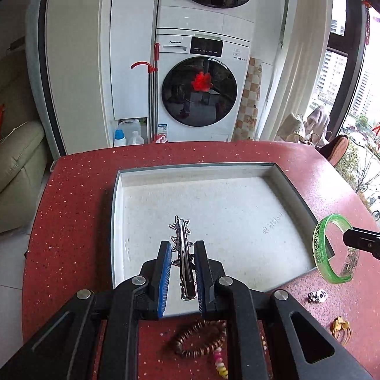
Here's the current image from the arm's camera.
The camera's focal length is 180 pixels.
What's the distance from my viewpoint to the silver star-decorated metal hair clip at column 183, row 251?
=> 0.119 m
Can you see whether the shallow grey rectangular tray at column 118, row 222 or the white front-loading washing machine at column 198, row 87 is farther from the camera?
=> the white front-loading washing machine
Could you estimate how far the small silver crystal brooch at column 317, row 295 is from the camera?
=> 0.179 m
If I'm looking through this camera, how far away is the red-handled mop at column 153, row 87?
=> 0.801 m
